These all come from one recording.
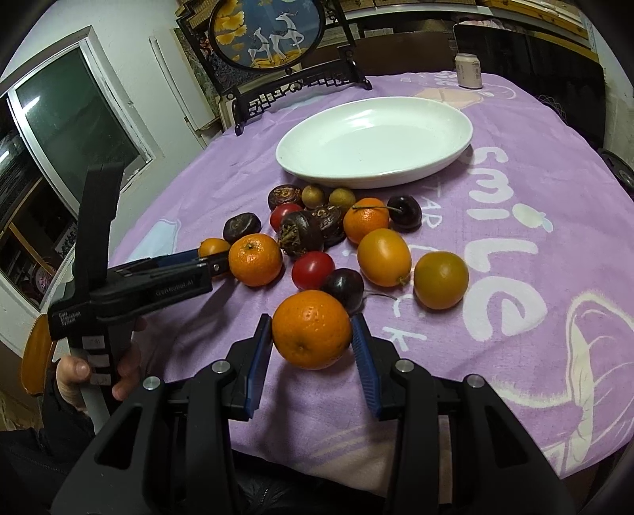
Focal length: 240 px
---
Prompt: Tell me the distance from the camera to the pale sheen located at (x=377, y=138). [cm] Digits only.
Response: 29.7

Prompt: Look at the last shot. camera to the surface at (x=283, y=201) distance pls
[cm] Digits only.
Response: 24.5

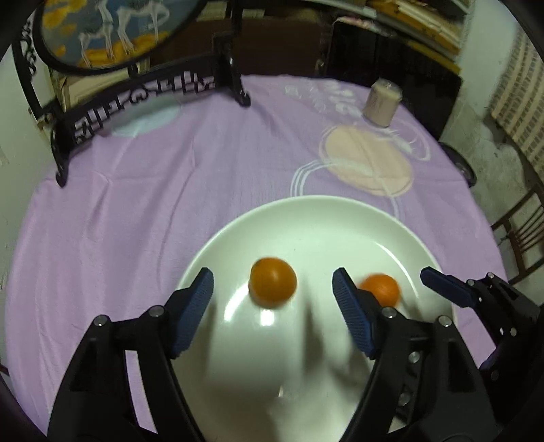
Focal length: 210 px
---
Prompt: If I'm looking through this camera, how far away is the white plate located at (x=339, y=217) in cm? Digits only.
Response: 19.8

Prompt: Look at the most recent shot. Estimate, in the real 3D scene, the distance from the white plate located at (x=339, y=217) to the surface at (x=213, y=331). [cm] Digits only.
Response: 15.5

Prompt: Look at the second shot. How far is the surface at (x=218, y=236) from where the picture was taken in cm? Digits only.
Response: 16.2

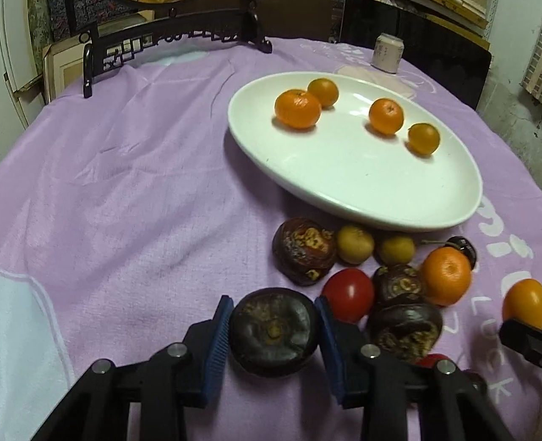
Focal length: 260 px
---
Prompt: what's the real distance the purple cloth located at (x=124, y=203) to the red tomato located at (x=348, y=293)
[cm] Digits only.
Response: 16.9

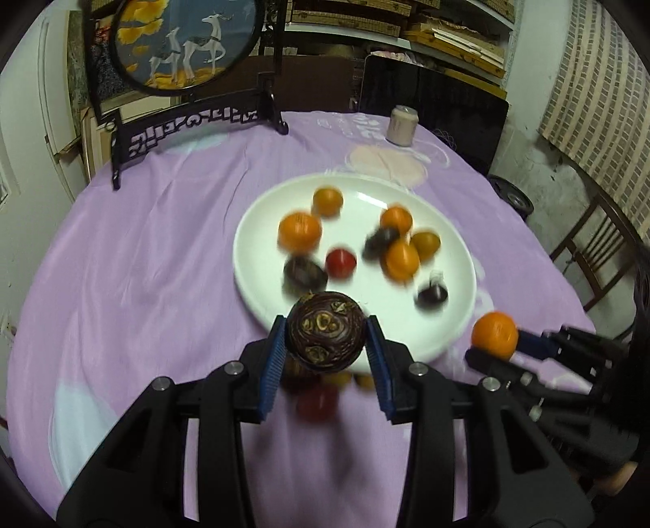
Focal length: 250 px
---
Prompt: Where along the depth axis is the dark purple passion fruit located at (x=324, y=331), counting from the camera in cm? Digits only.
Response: 10.6

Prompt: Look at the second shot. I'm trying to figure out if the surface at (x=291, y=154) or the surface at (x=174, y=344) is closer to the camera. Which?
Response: surface at (x=174, y=344)

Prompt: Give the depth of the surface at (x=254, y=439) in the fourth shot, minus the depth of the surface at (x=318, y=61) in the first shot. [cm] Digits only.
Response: -86.7

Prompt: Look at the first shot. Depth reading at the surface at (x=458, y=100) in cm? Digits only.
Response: 33.4

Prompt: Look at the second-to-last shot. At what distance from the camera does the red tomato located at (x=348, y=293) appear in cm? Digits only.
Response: 12.4

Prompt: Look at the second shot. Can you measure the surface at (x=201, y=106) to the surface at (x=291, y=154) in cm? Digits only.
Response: 21.2

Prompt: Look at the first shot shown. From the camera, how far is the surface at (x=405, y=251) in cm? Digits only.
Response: 15.1

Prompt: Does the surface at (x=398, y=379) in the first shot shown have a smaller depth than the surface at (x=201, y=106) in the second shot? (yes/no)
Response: Yes.

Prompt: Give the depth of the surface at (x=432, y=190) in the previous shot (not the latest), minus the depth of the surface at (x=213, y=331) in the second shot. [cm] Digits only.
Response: 6.9

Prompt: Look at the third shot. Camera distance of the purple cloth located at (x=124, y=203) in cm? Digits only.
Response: 17.8

